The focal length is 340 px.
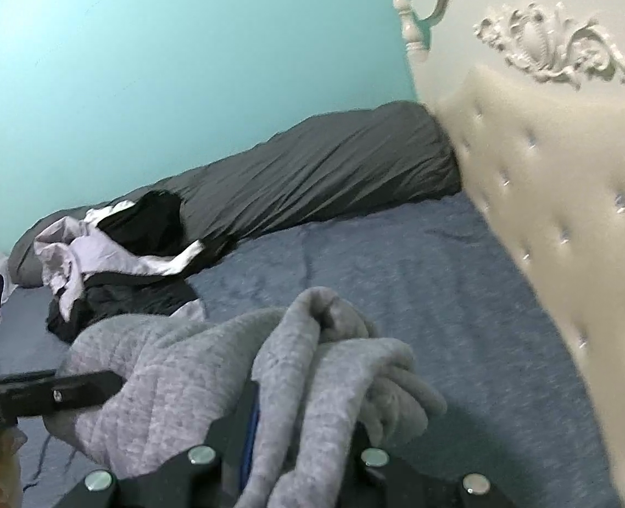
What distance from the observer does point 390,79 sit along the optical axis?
3.088ft

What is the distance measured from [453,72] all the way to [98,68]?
1.125 metres

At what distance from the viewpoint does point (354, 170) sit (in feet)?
2.493

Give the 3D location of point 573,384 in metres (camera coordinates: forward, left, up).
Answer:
(0.298, -0.323, -0.139)

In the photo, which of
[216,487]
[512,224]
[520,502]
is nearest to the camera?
[216,487]

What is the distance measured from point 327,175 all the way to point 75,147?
1054 mm

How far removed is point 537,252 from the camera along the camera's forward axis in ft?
1.412

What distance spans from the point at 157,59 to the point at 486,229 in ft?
3.547

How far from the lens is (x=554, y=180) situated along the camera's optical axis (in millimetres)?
342

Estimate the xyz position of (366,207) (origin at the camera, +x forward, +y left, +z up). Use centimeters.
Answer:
(80.5, -13.0, 11.4)

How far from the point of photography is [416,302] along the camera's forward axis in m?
0.538

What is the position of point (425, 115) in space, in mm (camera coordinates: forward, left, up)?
(747, -275, 344)

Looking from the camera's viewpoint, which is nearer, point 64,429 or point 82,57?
point 64,429

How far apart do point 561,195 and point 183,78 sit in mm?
1077

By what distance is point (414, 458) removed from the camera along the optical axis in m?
0.315

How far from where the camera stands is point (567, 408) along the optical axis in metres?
0.279

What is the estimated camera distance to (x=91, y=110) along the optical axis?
99.8 cm

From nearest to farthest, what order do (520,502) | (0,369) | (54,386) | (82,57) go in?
(54,386)
(520,502)
(0,369)
(82,57)

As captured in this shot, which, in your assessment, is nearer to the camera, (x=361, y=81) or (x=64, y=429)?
(x=64, y=429)

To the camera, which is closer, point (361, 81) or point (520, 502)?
point (520, 502)

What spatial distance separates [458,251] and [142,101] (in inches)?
42.64

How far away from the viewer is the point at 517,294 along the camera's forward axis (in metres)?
0.457

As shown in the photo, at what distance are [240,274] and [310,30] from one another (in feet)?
2.486
